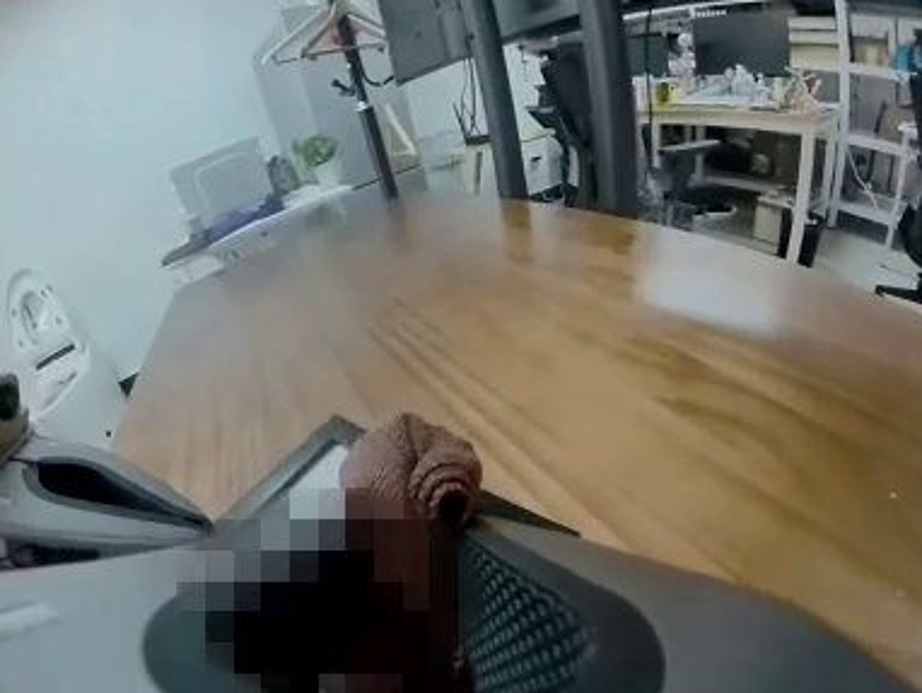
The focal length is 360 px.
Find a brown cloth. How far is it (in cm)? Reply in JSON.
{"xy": [413, 462], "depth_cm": 10.1}
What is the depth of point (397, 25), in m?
0.75
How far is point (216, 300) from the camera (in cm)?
54.6
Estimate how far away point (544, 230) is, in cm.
40.9
